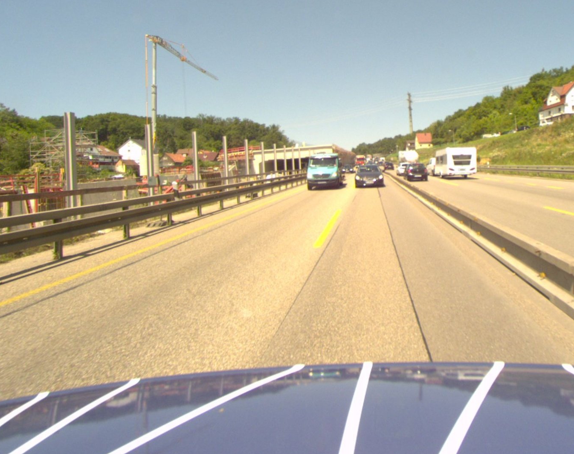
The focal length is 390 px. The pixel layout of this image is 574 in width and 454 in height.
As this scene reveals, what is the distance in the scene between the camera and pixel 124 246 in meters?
9.98

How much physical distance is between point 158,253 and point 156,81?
81.8 m

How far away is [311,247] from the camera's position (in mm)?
8172

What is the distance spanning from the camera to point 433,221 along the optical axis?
10163 millimetres

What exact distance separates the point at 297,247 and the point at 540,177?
25940 mm

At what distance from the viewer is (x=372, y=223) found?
1068 centimetres

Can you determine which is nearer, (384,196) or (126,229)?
(126,229)

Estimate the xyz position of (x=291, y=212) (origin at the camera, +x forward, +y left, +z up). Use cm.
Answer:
(1437, -28, 55)

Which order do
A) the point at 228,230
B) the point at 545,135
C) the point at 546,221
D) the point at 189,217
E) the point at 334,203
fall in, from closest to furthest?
1. the point at 546,221
2. the point at 228,230
3. the point at 189,217
4. the point at 334,203
5. the point at 545,135

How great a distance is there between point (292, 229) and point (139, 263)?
373 centimetres

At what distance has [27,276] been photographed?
788cm

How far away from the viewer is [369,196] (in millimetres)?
18678

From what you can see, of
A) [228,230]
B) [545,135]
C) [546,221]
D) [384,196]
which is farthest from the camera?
[545,135]

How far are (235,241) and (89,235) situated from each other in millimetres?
2737

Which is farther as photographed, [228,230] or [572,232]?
[228,230]

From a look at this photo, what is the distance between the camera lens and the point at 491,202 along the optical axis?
524 inches

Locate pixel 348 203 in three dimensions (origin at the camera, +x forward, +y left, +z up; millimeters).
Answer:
(15819, -2608, 930)

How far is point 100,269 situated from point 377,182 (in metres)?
18.8

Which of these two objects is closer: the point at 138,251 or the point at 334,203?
the point at 138,251

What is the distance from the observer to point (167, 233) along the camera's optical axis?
11.5m

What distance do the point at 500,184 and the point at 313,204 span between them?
1353 centimetres

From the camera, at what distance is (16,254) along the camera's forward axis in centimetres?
717

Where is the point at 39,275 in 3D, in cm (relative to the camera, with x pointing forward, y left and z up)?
(781, 401, -73)
